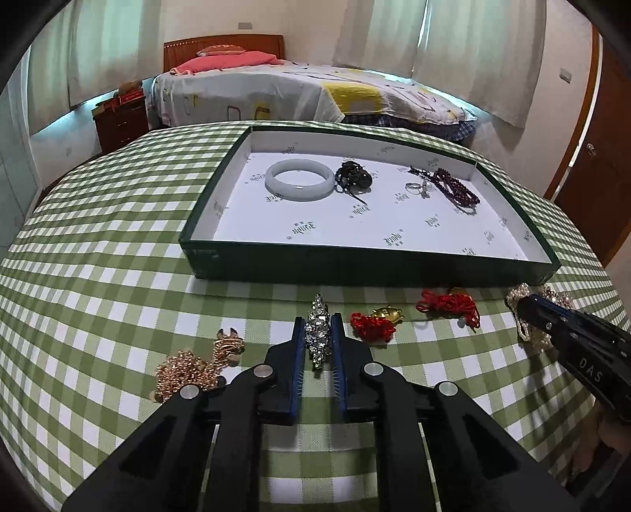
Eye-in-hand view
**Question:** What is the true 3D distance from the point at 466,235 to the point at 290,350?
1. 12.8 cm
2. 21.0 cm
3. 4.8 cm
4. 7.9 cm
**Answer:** 2

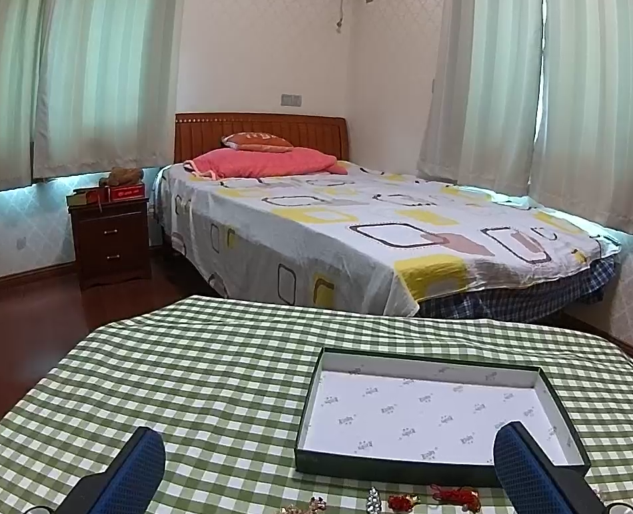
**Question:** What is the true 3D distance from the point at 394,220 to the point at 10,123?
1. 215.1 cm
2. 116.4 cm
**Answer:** 1

